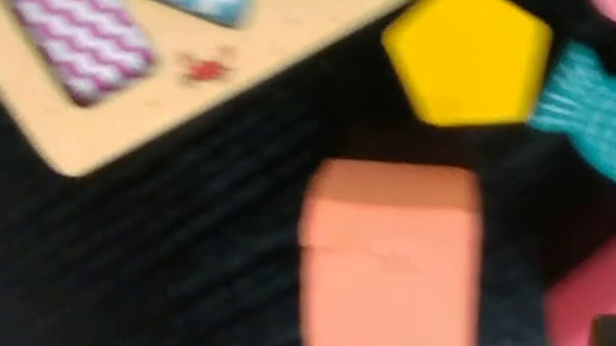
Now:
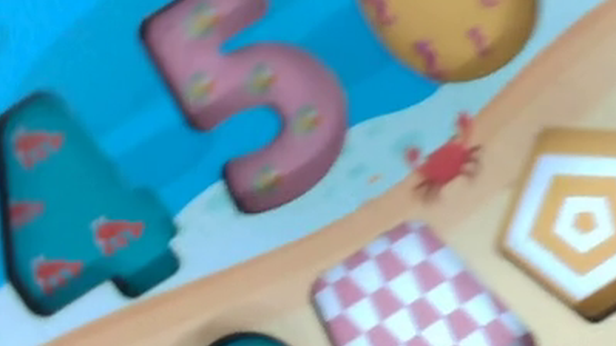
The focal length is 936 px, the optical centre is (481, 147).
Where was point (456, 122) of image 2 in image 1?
out of view
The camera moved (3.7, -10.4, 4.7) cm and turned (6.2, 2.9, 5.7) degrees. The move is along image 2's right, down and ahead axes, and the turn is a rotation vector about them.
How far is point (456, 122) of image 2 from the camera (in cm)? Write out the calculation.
In image 1: out of view, so can't triangulate
Estimated depth ≈ 17.5 cm
